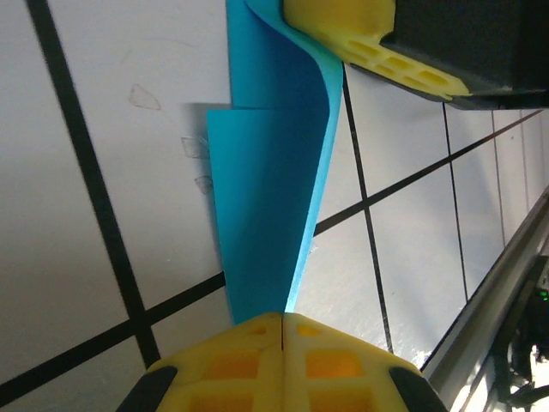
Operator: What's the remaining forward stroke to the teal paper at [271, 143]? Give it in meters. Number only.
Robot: 0.031
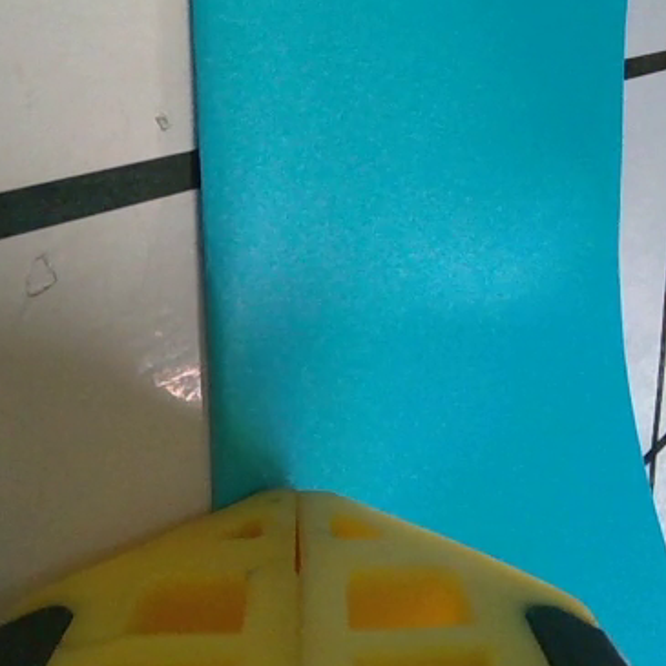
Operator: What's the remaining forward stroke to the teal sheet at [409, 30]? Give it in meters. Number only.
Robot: 0.028
